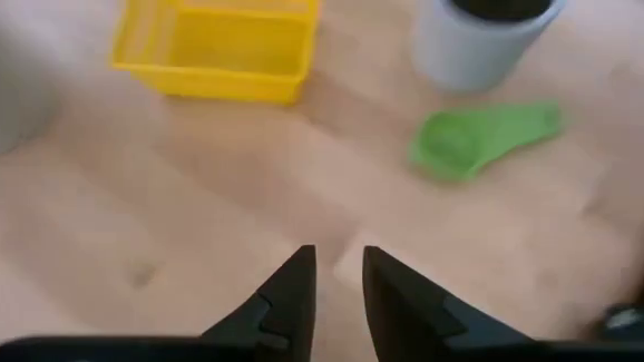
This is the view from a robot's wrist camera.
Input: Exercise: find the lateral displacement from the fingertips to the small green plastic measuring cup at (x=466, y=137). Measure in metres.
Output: 0.111 metres to the right
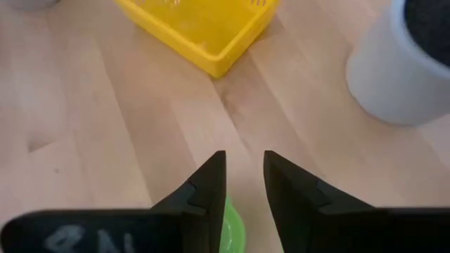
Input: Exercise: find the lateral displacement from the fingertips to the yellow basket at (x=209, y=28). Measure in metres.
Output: 0.028 metres to the left
